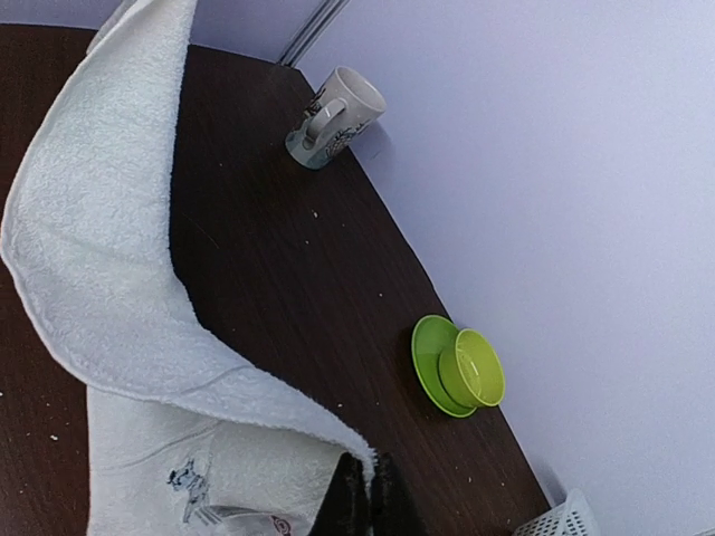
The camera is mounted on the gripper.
**Who is nearer to the camera, the spot at pixel (410, 22) or the spot at pixel (340, 103)?**
spot at pixel (340, 103)

**how far away is the spot at pixel (550, 419) from the camera in this shot
Measure in inches. Leave out the unit.**
20.3

**How far off is the spot at pixel (513, 514) from whoever took this picture in inches? Leave out the unit.**
17.7

**What's the depth of the spot at pixel (261, 30) in this frame in inches? Leave out the unit.**
24.4

